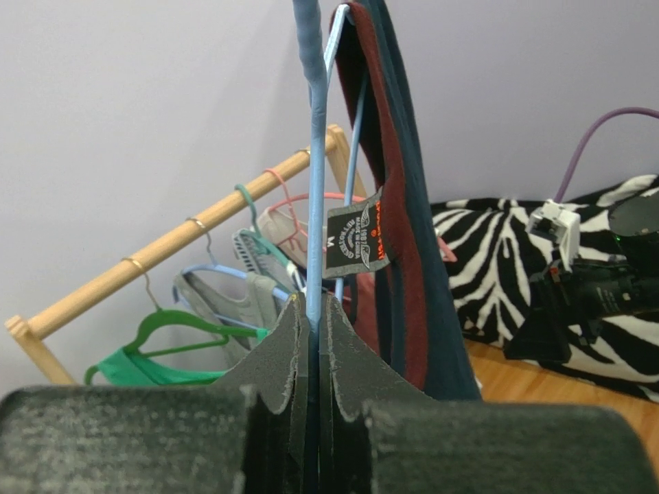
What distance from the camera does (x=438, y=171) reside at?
1.118m

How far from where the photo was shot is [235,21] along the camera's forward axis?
834 millimetres

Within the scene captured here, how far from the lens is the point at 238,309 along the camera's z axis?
25.44 inches

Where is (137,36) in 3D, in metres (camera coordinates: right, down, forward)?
(-0.318, -0.349, 0.725)

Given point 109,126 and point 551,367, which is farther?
point 551,367

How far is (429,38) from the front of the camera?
3.077ft

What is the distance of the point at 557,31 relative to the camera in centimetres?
77.9

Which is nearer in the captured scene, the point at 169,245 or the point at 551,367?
the point at 169,245

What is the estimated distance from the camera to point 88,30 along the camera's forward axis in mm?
677

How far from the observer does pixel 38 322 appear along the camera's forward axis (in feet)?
1.640

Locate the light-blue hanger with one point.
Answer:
(316, 186)

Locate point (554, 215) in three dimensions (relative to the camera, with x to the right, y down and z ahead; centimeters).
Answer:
(24.5, -3.4, 49.2)

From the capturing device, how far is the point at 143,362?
0.633m

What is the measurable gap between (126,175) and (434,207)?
74.0 centimetres

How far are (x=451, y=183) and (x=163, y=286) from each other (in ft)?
2.350

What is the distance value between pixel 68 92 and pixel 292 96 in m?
0.433

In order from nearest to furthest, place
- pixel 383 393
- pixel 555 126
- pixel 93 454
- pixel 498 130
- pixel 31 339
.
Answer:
pixel 93 454 < pixel 383 393 < pixel 31 339 < pixel 555 126 < pixel 498 130

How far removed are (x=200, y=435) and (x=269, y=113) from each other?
0.943 metres
